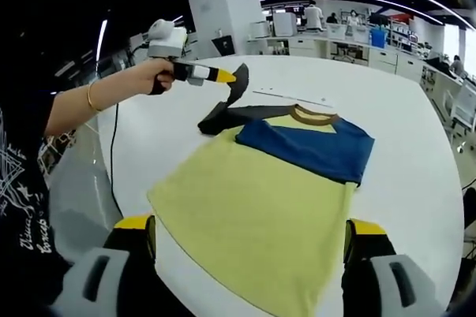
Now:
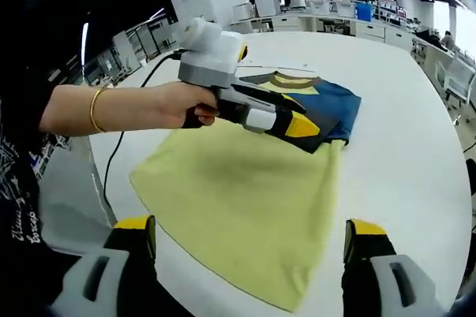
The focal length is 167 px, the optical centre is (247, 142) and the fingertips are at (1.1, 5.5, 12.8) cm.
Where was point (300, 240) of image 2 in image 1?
[311, 268]
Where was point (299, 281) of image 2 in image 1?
[307, 300]
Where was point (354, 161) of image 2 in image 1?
[365, 201]
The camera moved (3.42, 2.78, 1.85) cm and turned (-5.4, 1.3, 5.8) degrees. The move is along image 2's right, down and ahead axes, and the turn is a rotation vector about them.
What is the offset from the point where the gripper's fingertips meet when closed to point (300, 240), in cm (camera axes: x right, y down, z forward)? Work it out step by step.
In image 1: (311, 268)
Lens distortion: too large to triangulate
Estimated depth ~ 15.7 cm
Right of the camera ~ 5.9 cm
Down from the camera ~ 11.0 cm
Offset = (right, down, depth) - fingertips = (5.9, 11.0, 15.7) - (1.1, 5.5, 12.8) = (4.8, 5.5, 2.9) cm
If I closed now, would that point be between the fingertips? no
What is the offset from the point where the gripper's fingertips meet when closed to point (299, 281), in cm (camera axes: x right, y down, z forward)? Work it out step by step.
In image 1: (307, 300)
Lens distortion: too large to triangulate
Estimated depth ~ 12.4 cm
Right of the camera ~ 5.4 cm
Down from the camera ~ 14.7 cm
Offset = (right, down, depth) - fingertips = (5.4, 14.7, 12.4) - (1.1, 5.5, 12.8) = (4.3, 9.2, -0.4) cm
If I closed now, would that point be between the fingertips? no
